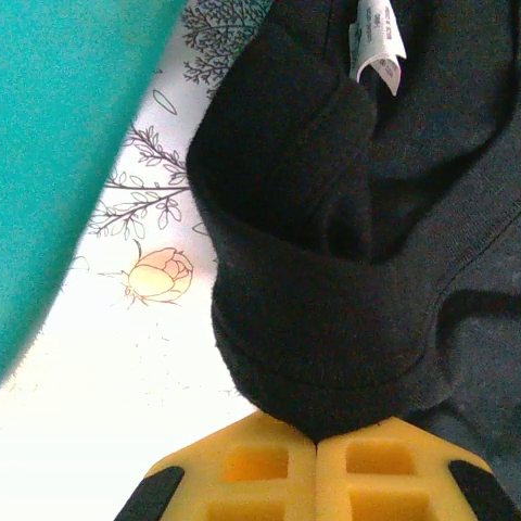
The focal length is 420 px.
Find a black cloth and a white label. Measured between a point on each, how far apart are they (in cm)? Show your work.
Black cloth: pixel (432, 249), depth: about 13.5 cm
White label: pixel (377, 46), depth: about 11.6 cm
Difference in the image plane: about 5.9 cm
Depth difference = 13.5 - 11.6 = 1.9 cm
Total distance = sqrt(difference in the image plane^2 + depth difference^2) = sqrt(5.9^2 + 1.9^2) = 6.2 cm
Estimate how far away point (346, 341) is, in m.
0.074
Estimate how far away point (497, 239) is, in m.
0.142
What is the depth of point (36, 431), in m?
0.128
